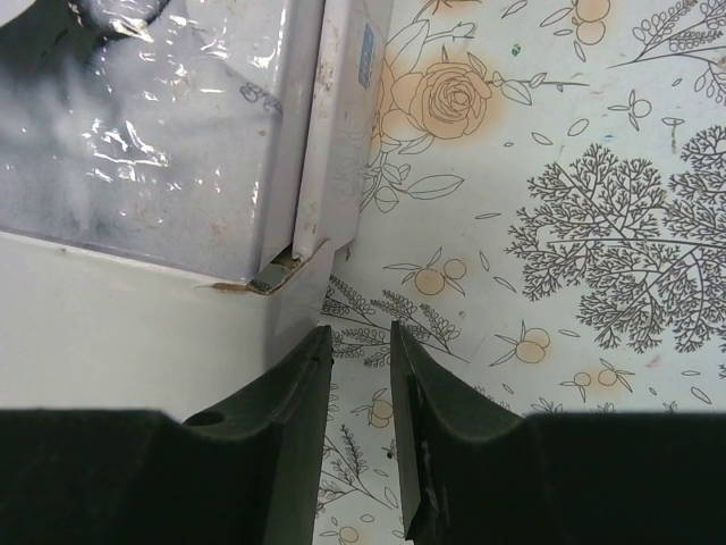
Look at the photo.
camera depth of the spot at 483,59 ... 15 centimetres
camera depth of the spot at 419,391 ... 9 centimetres
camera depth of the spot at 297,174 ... 11 centimetres
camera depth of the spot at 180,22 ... 9 centimetres
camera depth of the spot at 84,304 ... 10 centimetres
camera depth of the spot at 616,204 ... 16 centimetres
